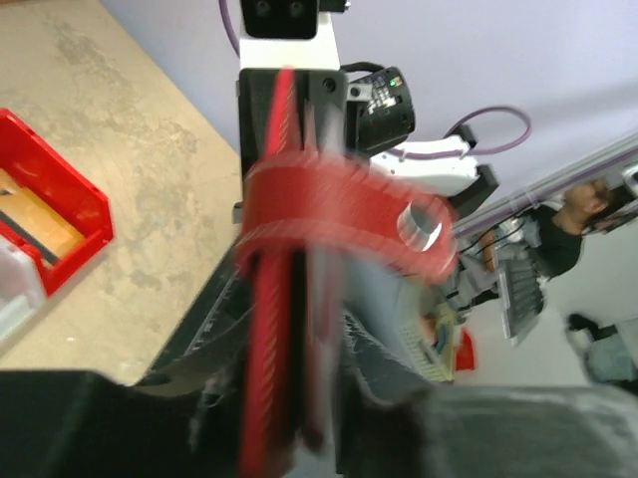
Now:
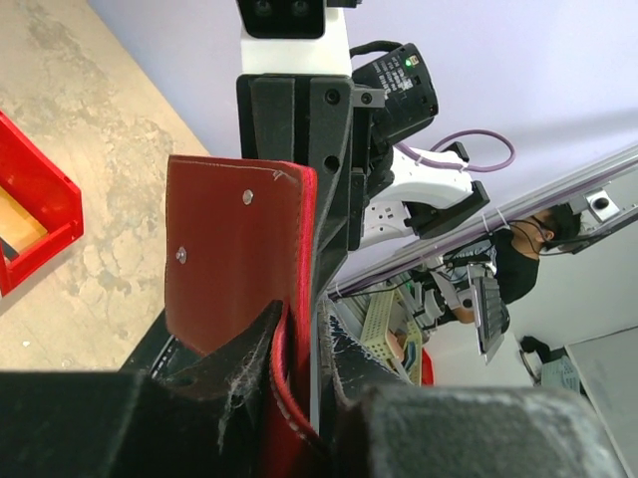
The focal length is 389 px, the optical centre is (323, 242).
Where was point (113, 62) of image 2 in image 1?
[135, 68]
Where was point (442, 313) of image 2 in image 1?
[477, 293]
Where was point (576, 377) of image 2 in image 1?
[627, 356]
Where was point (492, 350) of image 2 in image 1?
[523, 332]
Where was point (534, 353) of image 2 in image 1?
[584, 329]
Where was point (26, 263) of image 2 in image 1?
[66, 266]
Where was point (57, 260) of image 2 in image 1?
[93, 262]
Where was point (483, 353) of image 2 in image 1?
[513, 335]
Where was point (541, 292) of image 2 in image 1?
[586, 268]
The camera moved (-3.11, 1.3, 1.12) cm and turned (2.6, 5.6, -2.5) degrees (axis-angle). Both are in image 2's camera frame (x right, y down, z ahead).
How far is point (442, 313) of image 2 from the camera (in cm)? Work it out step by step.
In image 1: (477, 293)
Lens distortion: small
With the camera's turn undone = (477, 293) rotated by (-2.6, -5.6, 2.5) degrees = (433, 315)
Parallax in x = 433 − 442 = -9 px, too small to triangulate
Estimated depth ≈ 158.6 cm
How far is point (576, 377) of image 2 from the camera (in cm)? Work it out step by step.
In image 1: (627, 356)
Lens distortion: small
With the camera's turn undone = (627, 356) rotated by (-2.6, -5.6, 2.5) degrees = (569, 379)
Parallax in x = 569 − 576 = -7 px, too small to triangulate
Estimated depth ≈ 276.9 cm
